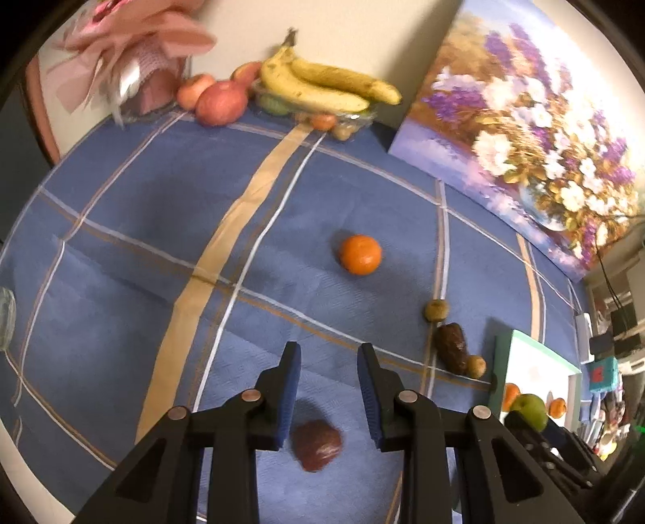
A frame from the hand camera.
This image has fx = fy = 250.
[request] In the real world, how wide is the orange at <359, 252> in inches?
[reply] 1.5 inches wide.
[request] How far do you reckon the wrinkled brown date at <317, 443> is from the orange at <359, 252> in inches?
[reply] Somewhere around 6.4 inches.
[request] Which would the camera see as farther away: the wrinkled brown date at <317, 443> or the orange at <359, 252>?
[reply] The orange is farther.
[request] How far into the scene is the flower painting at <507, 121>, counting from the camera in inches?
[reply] Roughly 9.1 inches.
